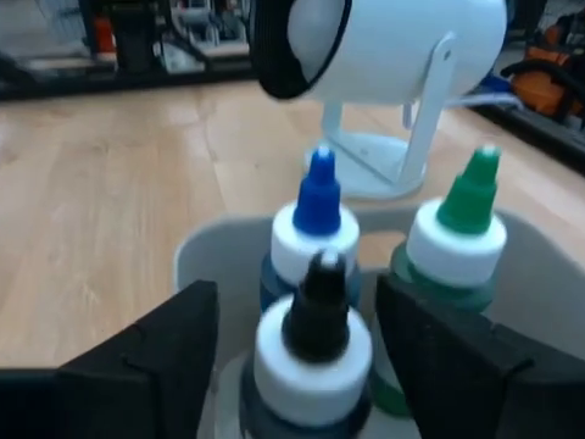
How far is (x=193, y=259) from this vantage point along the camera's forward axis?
14.4 cm

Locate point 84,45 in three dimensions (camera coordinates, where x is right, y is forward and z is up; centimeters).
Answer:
(-119.7, 217.1, 100.0)

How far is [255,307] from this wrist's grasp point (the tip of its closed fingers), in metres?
0.068

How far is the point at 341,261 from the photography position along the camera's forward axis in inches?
3.13

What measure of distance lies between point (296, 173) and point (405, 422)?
8.52 inches

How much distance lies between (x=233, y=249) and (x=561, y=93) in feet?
9.271

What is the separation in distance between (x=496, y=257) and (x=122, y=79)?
1.599 ft

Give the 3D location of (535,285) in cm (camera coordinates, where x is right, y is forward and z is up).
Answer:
(9.3, 15.9, -2.6)

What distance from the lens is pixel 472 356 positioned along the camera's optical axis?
2.69 inches

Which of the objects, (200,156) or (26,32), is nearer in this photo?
(200,156)

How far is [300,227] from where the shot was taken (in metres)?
0.121

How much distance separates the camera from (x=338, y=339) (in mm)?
86

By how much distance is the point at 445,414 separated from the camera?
3.02 inches

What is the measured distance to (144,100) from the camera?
1.547 feet

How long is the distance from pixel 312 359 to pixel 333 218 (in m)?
0.046

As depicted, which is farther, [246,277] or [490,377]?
[246,277]

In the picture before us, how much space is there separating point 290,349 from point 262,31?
0.254m

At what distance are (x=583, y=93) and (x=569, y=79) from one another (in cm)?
12.0

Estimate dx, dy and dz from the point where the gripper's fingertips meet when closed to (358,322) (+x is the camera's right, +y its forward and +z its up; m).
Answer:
(0.014, -0.013, -0.006)

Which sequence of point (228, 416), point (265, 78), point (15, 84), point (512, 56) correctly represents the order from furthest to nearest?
point (512, 56) → point (15, 84) → point (265, 78) → point (228, 416)

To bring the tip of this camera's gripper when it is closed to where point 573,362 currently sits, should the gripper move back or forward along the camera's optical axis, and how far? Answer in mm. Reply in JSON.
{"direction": "back", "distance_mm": 45}

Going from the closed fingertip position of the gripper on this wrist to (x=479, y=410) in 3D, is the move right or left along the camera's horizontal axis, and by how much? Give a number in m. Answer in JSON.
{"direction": "right", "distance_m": 0.029}

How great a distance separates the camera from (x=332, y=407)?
3.43 inches

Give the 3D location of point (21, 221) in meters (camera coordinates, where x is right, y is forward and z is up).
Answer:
(-0.202, 0.277, -0.001)

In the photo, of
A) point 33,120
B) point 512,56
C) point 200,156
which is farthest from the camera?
point 512,56

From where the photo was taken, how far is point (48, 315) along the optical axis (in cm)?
21.1
